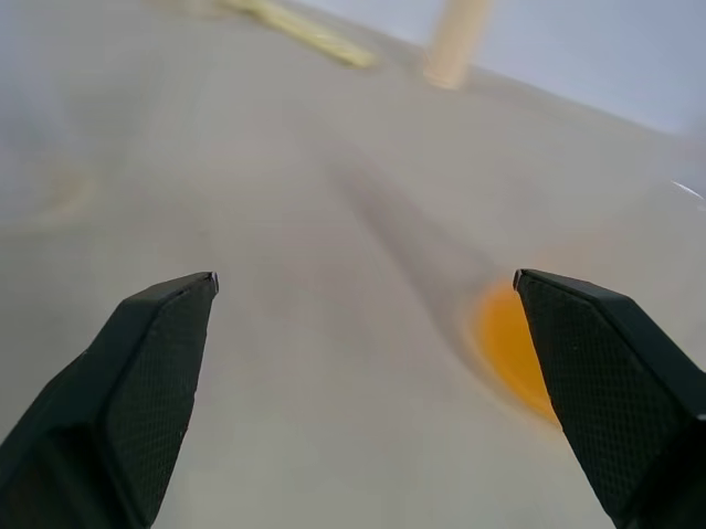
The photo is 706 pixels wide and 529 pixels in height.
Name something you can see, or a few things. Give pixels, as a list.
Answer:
- orange liquid (512,347)

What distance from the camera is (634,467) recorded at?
2.50 inches

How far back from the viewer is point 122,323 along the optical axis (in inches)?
2.69

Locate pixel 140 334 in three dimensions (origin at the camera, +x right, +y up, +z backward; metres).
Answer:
(-0.032, -0.011, -0.066)

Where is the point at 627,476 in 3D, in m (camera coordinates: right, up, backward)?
(0.041, -0.032, -0.065)

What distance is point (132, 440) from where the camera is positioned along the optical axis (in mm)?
62

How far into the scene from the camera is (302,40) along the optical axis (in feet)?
1.654

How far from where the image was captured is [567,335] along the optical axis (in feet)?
0.266

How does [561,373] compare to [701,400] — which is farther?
[561,373]

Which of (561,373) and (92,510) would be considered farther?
(561,373)

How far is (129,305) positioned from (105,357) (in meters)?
0.013

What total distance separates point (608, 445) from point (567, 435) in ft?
0.039

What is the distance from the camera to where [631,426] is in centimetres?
6.4

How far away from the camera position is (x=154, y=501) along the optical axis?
0.068 meters

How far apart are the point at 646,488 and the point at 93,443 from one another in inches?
3.00

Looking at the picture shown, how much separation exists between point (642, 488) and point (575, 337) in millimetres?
25

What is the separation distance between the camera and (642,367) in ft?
0.205
